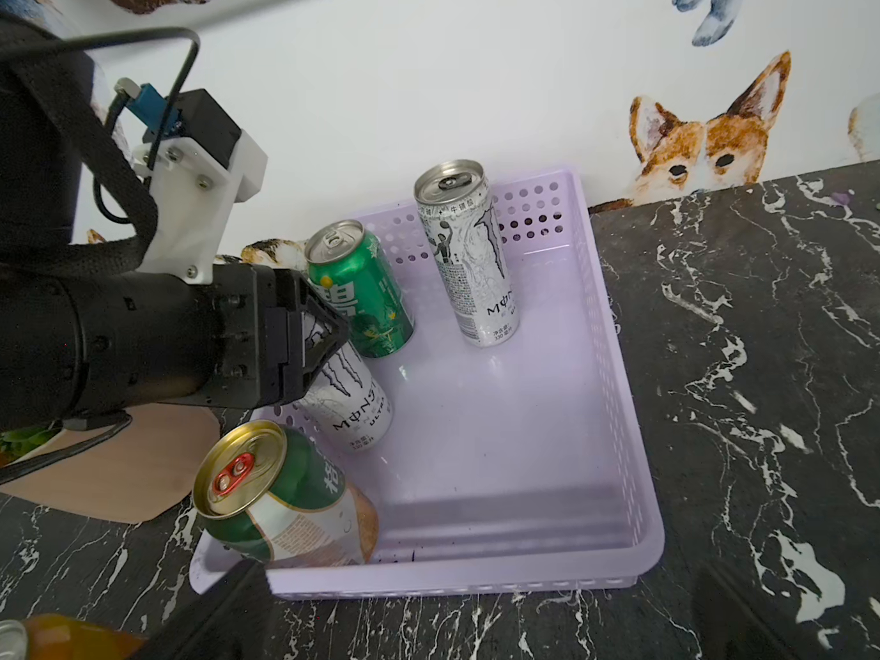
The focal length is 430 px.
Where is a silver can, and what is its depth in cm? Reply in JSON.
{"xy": [451, 190], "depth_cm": 31.1}
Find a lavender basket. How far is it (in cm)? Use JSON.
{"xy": [507, 482], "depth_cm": 31.4}
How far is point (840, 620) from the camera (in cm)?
22.2
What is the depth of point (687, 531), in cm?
26.5
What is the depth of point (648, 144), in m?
0.460
